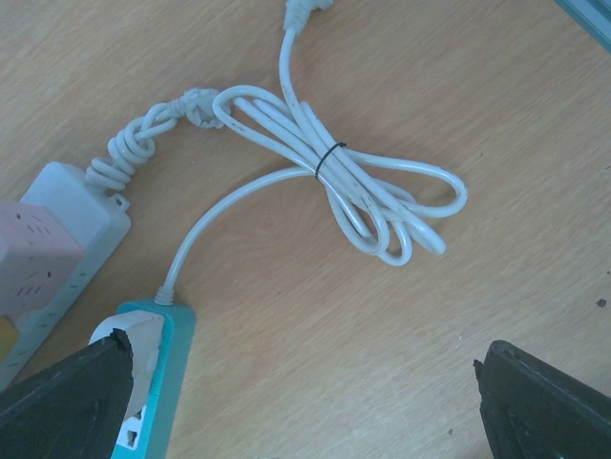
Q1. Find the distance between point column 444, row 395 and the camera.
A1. 24.6 cm

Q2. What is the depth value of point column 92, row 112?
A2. 32.6 cm

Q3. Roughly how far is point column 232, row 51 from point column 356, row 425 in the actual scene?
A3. 29.7 cm

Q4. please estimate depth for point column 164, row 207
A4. 30.2 cm

